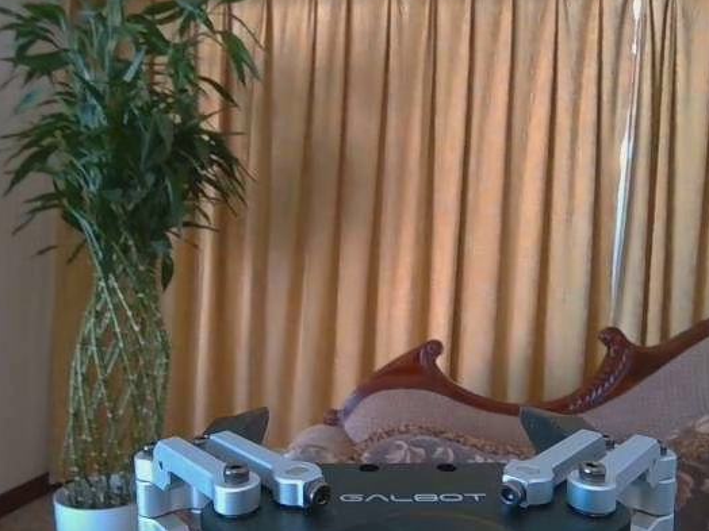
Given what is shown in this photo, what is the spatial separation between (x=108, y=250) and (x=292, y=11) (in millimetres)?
1379

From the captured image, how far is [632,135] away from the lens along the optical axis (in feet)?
7.031

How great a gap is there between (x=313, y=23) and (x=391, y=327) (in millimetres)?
1381

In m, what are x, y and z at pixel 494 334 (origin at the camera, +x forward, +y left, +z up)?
(2.203, -0.586, -0.290)

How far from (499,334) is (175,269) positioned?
1.474 metres

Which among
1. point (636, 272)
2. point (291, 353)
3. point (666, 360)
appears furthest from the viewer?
point (291, 353)

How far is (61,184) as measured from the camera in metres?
1.843

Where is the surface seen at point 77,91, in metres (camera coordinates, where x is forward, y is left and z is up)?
(1.674, 0.846, 0.533)

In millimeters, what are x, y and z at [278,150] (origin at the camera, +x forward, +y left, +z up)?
(2407, 338, 509)

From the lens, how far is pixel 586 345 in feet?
6.963

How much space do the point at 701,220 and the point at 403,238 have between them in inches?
47.67

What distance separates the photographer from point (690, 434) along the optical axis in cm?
137.4

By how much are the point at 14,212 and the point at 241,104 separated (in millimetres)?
1079

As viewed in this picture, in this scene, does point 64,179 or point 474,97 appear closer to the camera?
point 64,179

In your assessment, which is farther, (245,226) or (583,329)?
(245,226)

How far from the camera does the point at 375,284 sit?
7.664ft

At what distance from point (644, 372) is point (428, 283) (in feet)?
3.044

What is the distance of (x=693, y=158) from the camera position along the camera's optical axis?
6.974 ft

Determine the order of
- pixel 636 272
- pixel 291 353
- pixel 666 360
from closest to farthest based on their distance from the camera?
pixel 666 360, pixel 636 272, pixel 291 353

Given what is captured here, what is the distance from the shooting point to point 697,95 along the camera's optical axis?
2134 mm

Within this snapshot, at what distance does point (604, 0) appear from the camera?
7.154ft

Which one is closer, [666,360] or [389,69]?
[666,360]

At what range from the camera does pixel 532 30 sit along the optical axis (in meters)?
2.238
